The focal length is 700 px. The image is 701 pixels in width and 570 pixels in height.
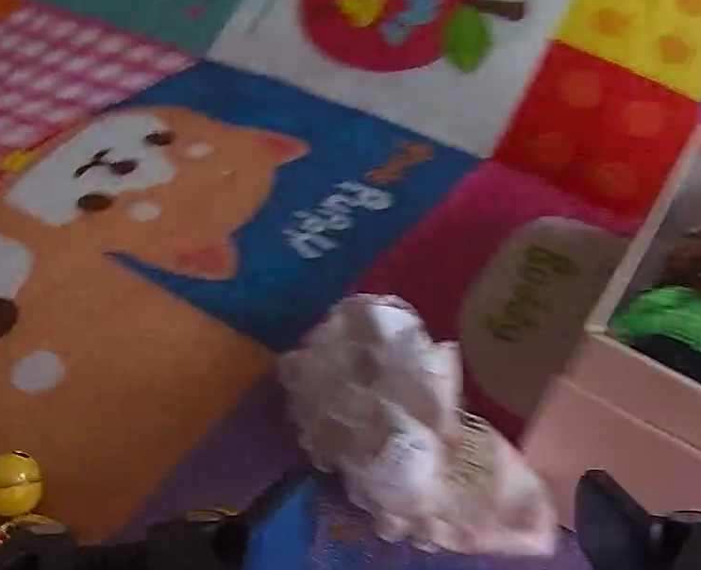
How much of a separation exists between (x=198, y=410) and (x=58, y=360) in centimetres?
5.2

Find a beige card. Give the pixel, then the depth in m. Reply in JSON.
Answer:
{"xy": [532, 293], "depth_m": 0.282}

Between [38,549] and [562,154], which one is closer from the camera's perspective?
[38,549]

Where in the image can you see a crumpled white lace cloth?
(395, 426)

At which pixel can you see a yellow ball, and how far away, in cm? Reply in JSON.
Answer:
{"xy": [8, 482], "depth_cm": 16.3}

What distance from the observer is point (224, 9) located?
0.439 m

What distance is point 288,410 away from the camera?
0.706ft

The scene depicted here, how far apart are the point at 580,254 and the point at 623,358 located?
162mm

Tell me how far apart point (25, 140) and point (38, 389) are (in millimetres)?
184

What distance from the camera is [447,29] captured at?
1.315 ft

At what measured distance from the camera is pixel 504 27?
394mm

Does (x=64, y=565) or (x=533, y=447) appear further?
(x=533, y=447)

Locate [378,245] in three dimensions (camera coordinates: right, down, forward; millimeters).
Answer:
(12, -16, 292)

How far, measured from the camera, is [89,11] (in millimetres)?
464

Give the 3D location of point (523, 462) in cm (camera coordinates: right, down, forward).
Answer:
(4.6, 4.8, 18.3)

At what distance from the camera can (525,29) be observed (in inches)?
15.36

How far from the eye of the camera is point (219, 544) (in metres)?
0.096

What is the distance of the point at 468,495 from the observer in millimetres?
156

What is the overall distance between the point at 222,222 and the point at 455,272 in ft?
0.323

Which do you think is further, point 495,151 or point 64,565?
point 495,151
